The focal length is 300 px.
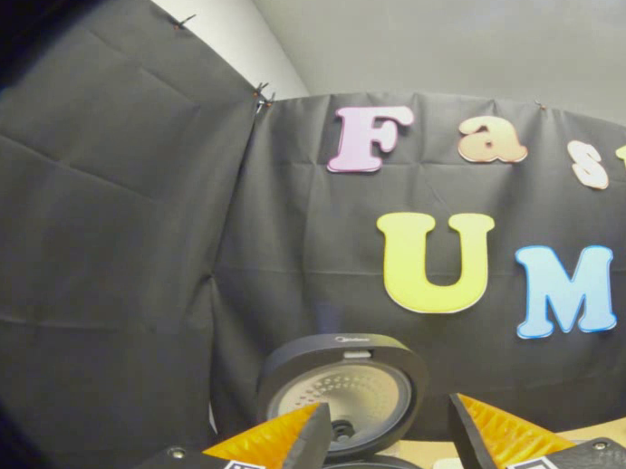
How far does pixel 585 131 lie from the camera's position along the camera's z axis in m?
0.720

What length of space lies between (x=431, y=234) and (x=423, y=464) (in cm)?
70.0

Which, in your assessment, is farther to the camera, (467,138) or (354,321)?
(467,138)

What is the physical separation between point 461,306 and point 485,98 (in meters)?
0.982

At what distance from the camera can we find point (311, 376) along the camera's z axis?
0.311 meters

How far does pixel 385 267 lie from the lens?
798 mm

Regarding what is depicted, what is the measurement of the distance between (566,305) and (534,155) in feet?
1.994

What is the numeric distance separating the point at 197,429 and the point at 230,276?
1.980 ft

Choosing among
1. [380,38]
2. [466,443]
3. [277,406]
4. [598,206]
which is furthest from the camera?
[380,38]

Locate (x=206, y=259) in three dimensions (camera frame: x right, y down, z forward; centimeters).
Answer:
(-36.4, 8.6, 92.9)

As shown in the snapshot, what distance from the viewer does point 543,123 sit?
800 mm

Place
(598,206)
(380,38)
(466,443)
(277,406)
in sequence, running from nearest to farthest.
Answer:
(466,443) → (277,406) → (598,206) → (380,38)

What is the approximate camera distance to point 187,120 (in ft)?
2.876

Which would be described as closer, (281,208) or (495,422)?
(495,422)

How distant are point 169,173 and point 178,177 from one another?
36mm

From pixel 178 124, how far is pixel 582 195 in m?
1.393

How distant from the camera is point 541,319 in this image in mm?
590

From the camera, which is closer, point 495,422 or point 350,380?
point 495,422

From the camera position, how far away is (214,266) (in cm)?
97.1

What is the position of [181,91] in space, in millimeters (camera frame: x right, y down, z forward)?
(-496, -557, 828)

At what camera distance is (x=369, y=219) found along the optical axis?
87.8 cm

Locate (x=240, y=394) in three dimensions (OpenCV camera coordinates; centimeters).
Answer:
(-27.6, 57.7, 80.7)

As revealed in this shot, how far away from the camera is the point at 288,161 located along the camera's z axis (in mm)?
1068
